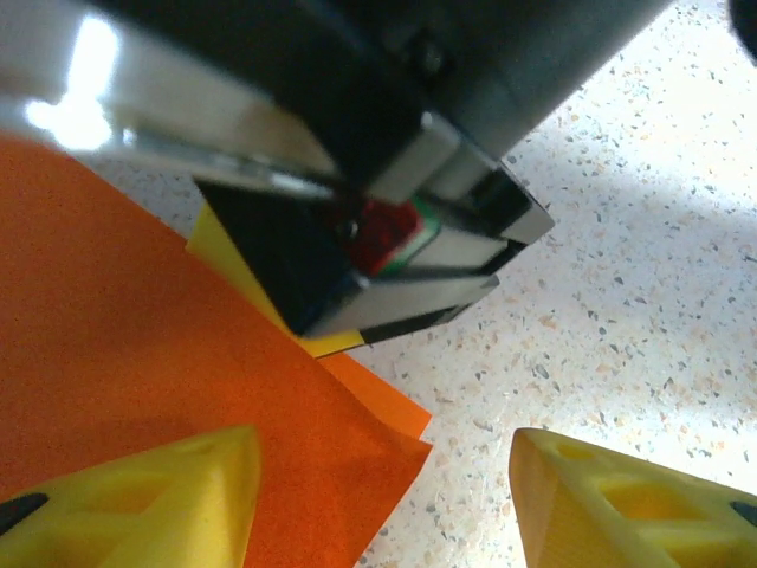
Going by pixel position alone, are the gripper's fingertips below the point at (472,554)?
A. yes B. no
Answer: B. no
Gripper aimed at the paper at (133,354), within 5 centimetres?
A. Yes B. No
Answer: B. No
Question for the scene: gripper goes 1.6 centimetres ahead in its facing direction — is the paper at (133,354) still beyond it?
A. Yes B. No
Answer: A. Yes
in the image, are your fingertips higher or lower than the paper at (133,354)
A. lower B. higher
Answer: A. lower
